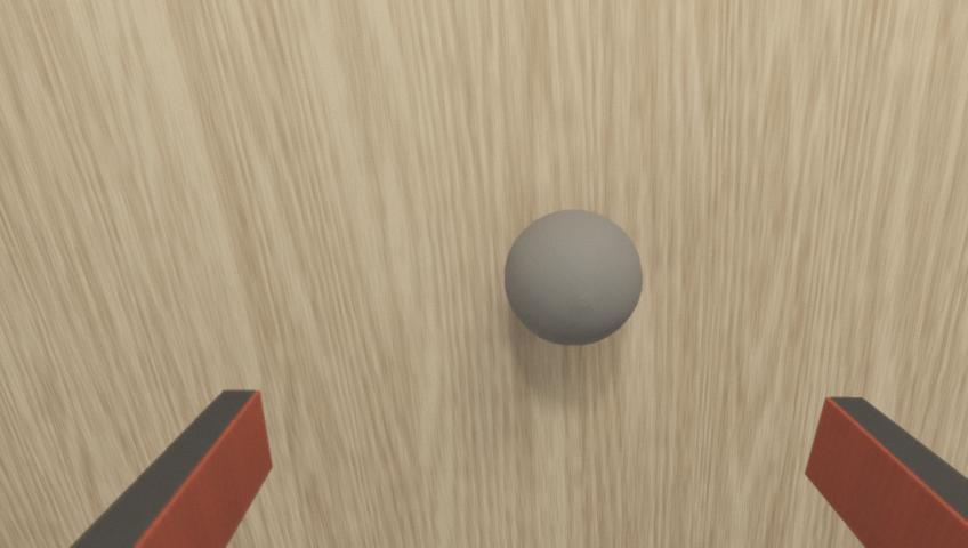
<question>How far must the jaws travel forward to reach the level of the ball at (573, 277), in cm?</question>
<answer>4.9cm</answer>
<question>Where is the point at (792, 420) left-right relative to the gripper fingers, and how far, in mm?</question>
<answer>right 111mm</answer>
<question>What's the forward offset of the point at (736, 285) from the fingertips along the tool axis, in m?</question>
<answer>0.091m</answer>
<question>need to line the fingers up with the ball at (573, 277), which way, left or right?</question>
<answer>right</answer>
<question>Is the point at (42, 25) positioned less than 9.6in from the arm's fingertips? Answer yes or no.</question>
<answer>yes</answer>
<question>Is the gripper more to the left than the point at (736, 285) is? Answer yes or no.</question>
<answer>yes</answer>
